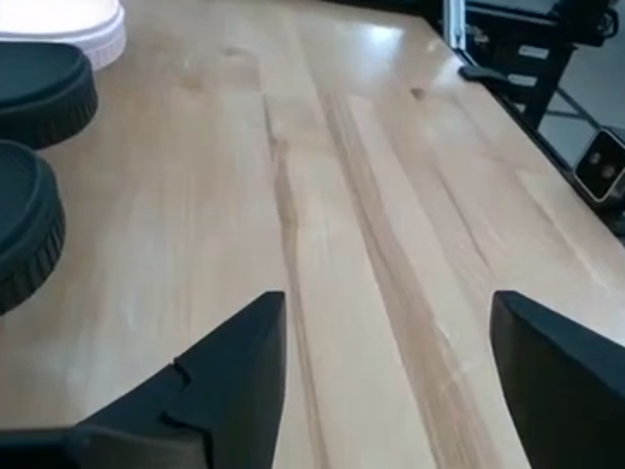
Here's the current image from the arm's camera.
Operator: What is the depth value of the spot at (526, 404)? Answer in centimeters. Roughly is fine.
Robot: 9 cm
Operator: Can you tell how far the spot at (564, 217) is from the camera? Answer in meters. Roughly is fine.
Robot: 0.36 m
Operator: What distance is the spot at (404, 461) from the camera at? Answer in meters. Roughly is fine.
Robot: 0.20 m
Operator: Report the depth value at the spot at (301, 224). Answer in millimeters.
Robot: 303 mm
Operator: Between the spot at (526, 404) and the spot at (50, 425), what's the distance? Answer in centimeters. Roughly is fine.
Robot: 16 cm
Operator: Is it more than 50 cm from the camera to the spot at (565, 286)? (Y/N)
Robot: N
